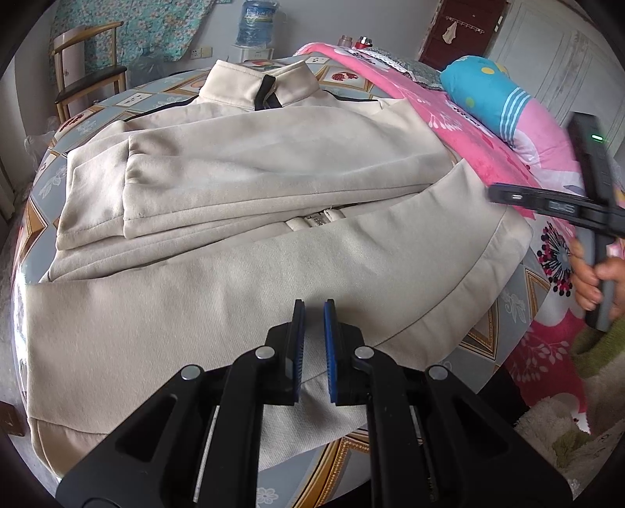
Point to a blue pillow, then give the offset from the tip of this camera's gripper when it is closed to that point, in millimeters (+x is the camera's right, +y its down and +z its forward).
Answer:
[480,90], offset (666, -671, 496)

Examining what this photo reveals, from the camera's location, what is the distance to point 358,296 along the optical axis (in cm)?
13.7

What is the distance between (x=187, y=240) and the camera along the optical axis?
13.5 centimetres

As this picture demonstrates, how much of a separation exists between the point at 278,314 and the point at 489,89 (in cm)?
106.8

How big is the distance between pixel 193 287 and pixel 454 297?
0.17m

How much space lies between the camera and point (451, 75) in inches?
28.11

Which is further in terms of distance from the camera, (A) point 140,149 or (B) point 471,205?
(B) point 471,205

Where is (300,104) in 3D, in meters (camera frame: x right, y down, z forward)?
(-0.019, -0.203, 0.293)

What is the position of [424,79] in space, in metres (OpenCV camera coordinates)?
(0.419, -0.643, 0.670)

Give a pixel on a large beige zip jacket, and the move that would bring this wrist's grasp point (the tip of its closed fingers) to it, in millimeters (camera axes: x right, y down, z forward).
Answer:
[272,175], offset (-29, -86, 31)

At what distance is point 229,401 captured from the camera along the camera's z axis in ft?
0.18

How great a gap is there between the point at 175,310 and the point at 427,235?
191mm

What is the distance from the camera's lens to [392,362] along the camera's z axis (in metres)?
0.07

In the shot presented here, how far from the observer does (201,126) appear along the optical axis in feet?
0.67

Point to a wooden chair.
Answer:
[86, 74]

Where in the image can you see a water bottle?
(255, 20)

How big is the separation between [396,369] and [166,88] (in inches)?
20.42

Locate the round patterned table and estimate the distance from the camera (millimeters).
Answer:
[484,332], 158 millimeters

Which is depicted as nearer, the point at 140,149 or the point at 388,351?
the point at 388,351

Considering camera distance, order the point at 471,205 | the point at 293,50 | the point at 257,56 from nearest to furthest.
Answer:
the point at 471,205 → the point at 257,56 → the point at 293,50

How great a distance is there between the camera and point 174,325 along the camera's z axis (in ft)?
0.34

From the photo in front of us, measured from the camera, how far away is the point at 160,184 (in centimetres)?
14.3
